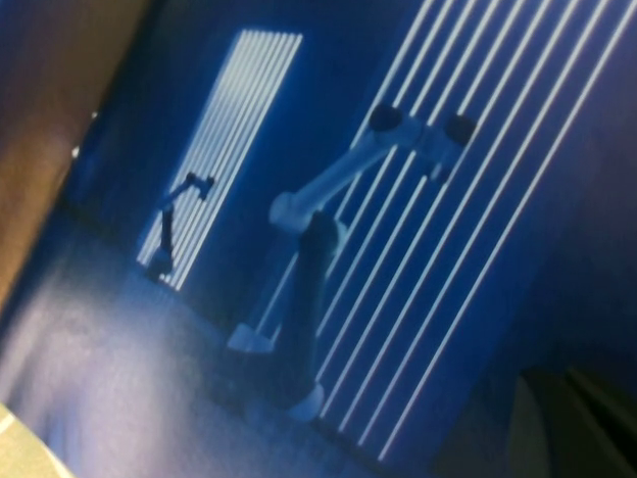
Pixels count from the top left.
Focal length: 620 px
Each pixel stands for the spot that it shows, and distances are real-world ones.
The spot at (271, 43) and the spot at (391, 356) are 0.08 meters apart.
The camera is separated from the spot at (22, 356) by 0.17 meters.
The z-distance from the camera to the spot at (381, 159) is 0.14 meters.
The estimated depth of the spot at (574, 394) from the camera is 0.10 meters.
